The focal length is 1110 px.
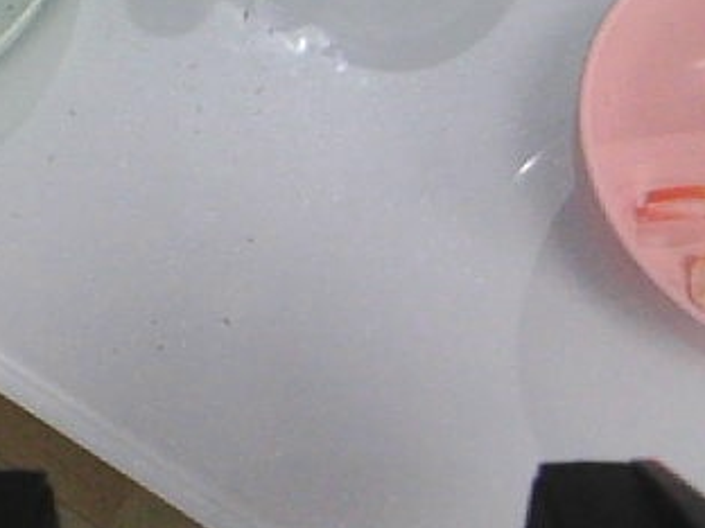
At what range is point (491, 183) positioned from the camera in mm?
357

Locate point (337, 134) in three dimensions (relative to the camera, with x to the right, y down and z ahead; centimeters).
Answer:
(-0.5, -4.2, 35.7)

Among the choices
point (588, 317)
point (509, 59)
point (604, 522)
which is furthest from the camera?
point (509, 59)

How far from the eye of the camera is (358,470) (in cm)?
32.1

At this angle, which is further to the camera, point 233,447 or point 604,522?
point 233,447

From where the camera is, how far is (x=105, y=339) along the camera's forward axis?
0.325 m

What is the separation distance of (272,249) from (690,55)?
5.50 inches

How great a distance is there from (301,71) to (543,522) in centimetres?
27.1

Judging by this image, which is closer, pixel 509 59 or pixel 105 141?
pixel 105 141

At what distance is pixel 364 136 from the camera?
358mm

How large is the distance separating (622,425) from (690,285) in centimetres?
4.6

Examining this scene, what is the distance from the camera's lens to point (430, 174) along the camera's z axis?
0.356 meters

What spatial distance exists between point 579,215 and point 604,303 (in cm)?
2.9

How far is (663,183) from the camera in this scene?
351 mm

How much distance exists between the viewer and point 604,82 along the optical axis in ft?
1.034

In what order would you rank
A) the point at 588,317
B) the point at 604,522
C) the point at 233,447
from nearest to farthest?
the point at 604,522
the point at 233,447
the point at 588,317

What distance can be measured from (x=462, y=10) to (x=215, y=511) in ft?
0.606

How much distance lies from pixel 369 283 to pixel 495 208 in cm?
4.8

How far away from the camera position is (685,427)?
13.23 inches

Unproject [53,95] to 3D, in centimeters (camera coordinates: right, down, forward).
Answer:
(-9.6, -5.4, 35.0)

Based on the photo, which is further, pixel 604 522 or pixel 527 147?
pixel 527 147

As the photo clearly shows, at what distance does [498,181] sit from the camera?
358mm

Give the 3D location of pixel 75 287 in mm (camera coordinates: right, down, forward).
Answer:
(-83, 7, 329)
